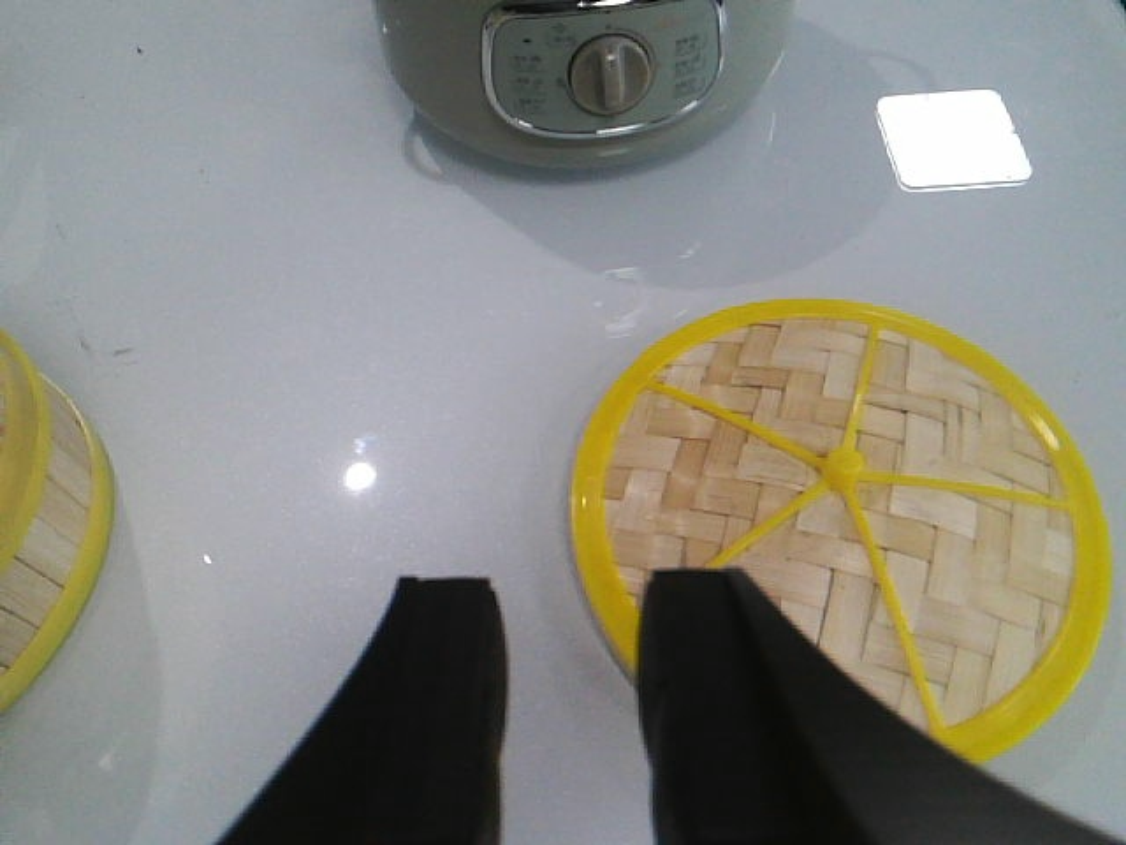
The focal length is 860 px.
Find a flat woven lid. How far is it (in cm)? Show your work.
Position in the image: (843, 513)
Endpoints: (577, 447), (1111, 580)
Size in the image = sqrt((1111 - 577)^2 + (580 - 447)^2) = 550 px
True size: about 22.2 cm
Depth = focal length * true size / size in the image = 860 * 22.2 / 550 = 34.7 cm
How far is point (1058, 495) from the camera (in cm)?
36.3
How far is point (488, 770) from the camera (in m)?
0.08
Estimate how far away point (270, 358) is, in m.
0.45
